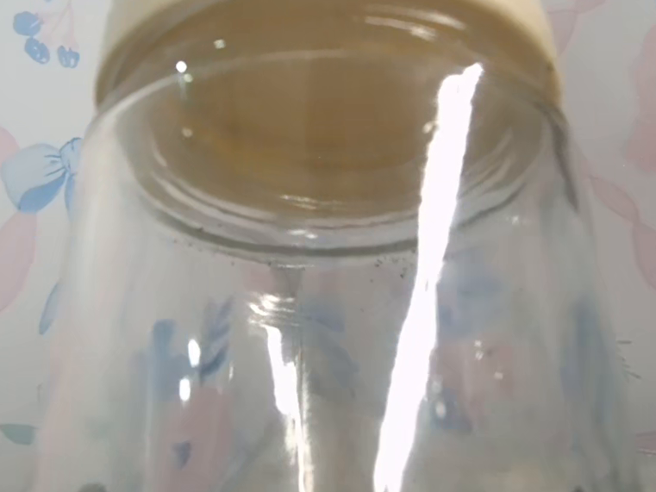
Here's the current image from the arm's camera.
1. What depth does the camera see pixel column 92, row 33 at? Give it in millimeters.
562 mm.
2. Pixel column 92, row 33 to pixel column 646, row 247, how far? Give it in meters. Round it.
0.59 m.
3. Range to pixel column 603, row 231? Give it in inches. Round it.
23 in.
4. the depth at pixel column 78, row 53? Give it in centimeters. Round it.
55 cm.
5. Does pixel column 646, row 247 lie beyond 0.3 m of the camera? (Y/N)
Y.
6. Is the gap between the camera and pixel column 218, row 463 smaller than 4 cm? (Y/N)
N.
